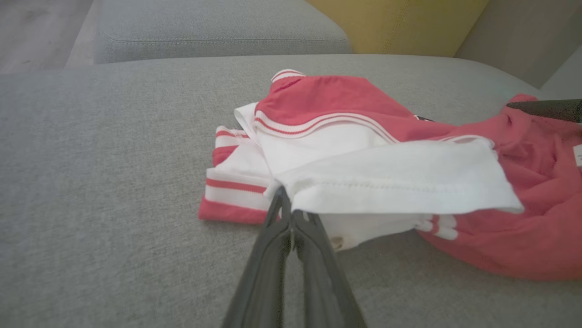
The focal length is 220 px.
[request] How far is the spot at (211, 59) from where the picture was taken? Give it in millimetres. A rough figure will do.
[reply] 271 millimeters
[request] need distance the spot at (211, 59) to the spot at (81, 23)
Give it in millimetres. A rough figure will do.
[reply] 1517 millimeters
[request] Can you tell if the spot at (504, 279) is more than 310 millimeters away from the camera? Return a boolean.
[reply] False
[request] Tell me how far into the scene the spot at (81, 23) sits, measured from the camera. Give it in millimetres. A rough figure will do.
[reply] 1135 millimeters
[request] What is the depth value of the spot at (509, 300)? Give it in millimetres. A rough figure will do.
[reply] 123 millimeters
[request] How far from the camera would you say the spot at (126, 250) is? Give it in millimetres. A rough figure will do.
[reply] 105 millimeters
